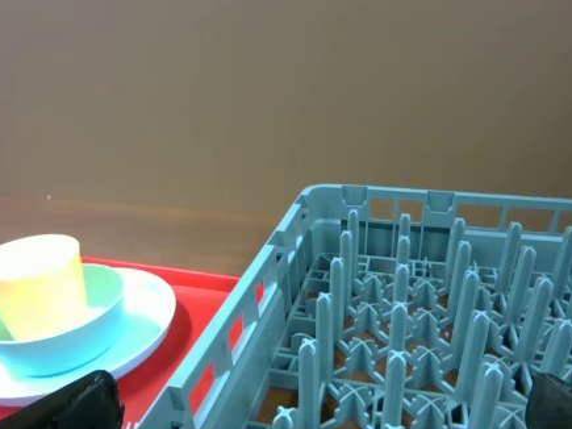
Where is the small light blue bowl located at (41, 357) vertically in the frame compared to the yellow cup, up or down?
Down

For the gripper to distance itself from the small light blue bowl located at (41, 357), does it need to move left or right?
Right

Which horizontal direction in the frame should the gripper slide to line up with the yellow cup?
Left

